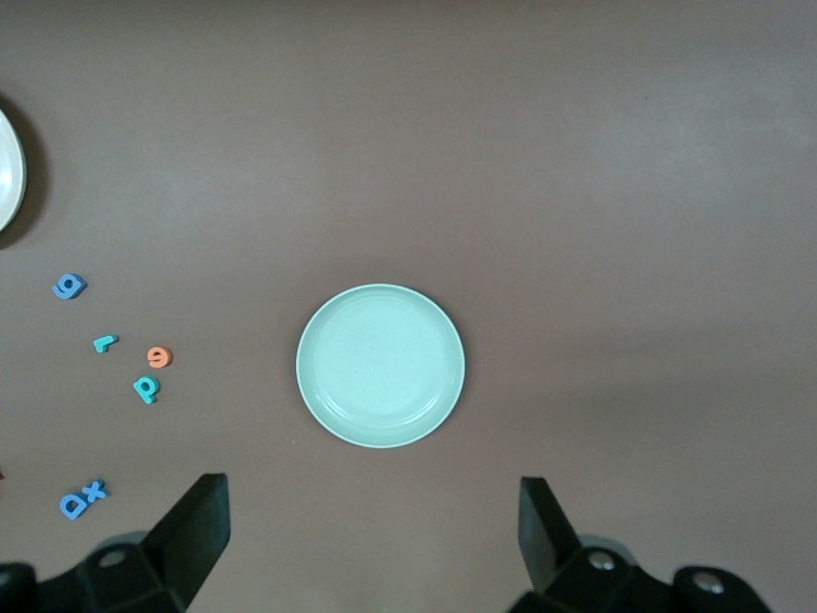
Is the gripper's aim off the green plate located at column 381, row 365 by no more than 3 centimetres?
No
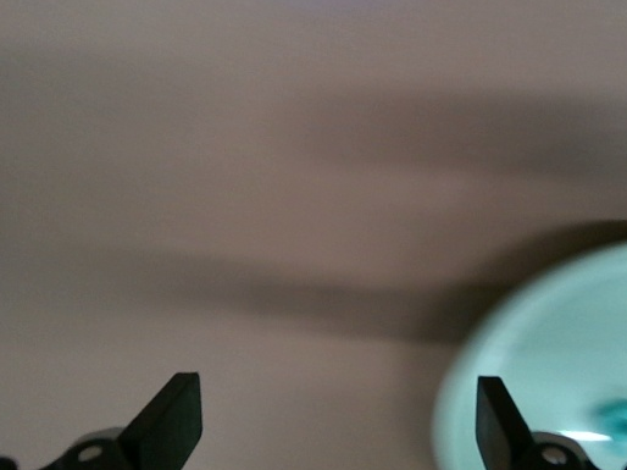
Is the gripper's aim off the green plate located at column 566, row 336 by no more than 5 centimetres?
No
